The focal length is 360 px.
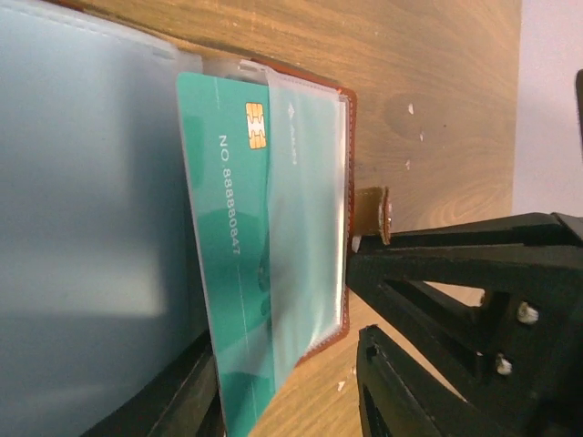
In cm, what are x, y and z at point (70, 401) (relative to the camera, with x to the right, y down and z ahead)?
(-4.8, 3.9, 7.7)

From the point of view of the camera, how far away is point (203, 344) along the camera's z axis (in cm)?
8.2

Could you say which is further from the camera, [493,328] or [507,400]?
[493,328]

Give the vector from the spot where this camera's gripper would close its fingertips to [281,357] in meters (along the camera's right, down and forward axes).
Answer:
(-0.004, 0.006, 0.012)

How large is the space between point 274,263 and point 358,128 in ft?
0.290

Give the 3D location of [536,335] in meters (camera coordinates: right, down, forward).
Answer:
(0.076, 0.035, 0.109)

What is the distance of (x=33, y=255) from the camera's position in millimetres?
71

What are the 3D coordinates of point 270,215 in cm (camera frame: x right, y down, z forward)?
(-0.5, -0.2, 9.8)

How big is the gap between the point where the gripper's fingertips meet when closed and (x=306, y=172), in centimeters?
5.3

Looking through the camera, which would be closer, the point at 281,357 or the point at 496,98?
the point at 281,357

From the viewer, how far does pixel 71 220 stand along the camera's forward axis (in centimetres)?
7.5

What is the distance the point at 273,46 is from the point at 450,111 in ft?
0.611

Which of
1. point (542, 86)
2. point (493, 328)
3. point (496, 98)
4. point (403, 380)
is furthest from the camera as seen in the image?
point (542, 86)

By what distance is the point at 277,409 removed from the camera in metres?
0.132

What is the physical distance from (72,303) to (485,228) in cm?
14.4

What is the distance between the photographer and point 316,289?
0.124 metres

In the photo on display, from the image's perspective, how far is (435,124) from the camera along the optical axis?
0.774 ft

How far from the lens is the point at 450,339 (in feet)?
0.443

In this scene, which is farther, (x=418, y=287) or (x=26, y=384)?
(x=418, y=287)

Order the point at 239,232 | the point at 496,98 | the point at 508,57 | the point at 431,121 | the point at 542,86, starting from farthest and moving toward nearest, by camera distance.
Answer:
1. the point at 542,86
2. the point at 508,57
3. the point at 496,98
4. the point at 431,121
5. the point at 239,232

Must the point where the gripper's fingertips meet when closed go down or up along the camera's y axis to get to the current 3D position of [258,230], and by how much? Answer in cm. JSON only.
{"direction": "up", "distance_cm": 3.2}

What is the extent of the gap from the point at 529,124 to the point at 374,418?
54.6 cm

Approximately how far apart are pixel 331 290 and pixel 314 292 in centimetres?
1.3

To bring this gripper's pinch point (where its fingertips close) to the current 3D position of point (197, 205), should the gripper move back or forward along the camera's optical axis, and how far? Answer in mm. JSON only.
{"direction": "back", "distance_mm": 20}

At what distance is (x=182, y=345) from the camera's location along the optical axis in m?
0.098

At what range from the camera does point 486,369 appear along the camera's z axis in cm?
12.4

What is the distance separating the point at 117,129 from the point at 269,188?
3.9cm
